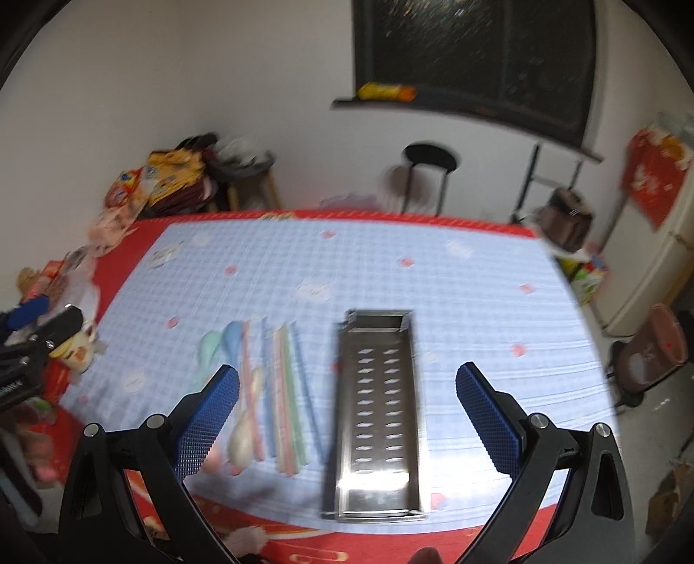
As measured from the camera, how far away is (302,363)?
37.6 centimetres

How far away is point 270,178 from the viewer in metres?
1.235

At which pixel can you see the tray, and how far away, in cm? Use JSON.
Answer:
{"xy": [378, 399], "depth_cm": 33.5}

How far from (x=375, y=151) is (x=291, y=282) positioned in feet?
3.244

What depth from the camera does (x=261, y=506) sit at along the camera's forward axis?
23.4 centimetres

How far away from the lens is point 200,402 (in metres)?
0.077

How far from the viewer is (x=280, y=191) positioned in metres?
1.368

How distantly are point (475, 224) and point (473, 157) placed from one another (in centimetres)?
77.7

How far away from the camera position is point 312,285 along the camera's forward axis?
48.1cm

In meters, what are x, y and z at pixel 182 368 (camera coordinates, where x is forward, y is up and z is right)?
(0.363, -0.131, -0.265)

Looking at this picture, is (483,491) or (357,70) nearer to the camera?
(483,491)

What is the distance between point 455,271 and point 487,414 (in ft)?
1.513

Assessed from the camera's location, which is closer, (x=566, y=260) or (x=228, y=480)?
(x=228, y=480)

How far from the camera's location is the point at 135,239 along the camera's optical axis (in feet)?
2.075

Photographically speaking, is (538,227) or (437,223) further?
(538,227)

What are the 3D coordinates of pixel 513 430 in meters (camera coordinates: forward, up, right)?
(0.061, -0.043, 0.051)

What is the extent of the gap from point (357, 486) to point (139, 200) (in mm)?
1034

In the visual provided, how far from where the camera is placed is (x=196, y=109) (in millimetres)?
1008
